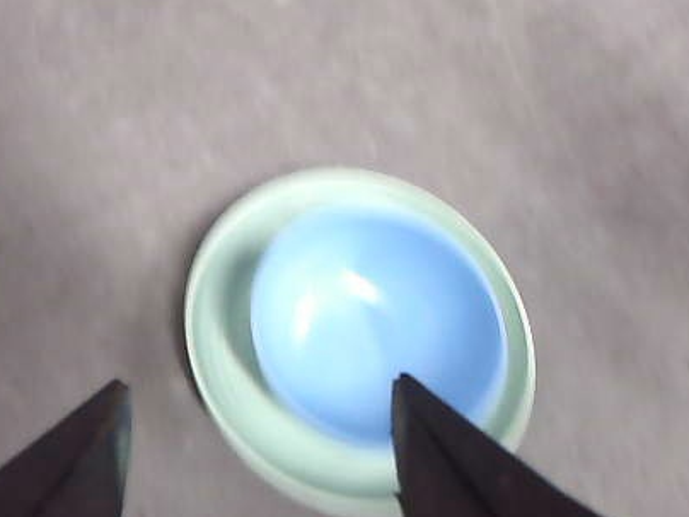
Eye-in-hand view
The gripper tips — how far from the blue bowl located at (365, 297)? No need to be exact.
35 cm from the fingertips.
Work out how the tool tip must move in its own frame to touch the green plate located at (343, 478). No need to be exact.
Travel 4 cm right, 20 cm down and 23 cm forward.
